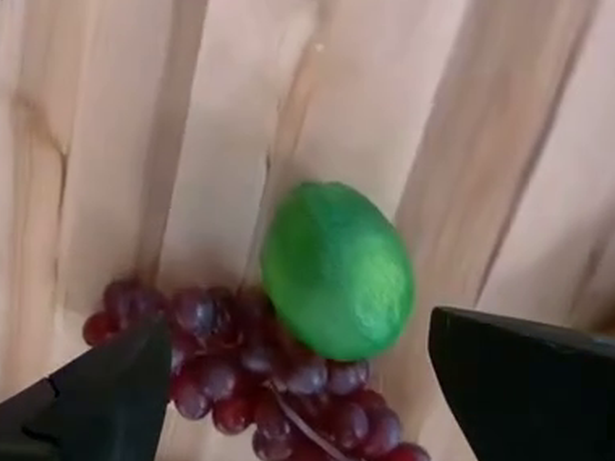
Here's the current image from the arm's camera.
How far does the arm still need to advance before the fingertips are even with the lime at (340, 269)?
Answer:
0.057 meters more.
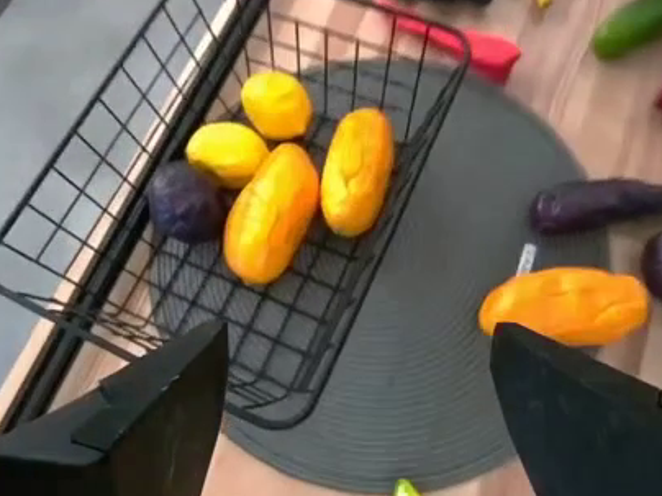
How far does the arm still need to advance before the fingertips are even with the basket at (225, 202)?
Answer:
0.312 meters more.
